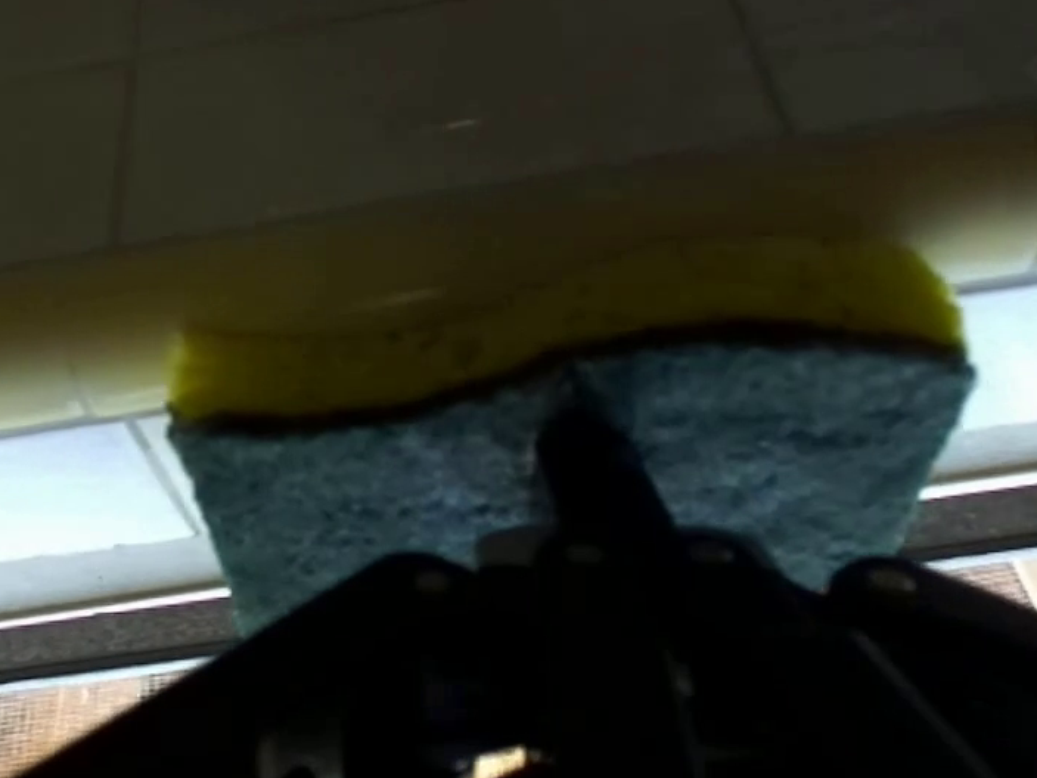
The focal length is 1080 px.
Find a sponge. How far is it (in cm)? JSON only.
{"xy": [763, 355], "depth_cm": 15.5}
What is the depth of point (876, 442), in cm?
16.6
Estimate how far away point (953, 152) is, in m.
0.161
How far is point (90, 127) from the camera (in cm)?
19.4
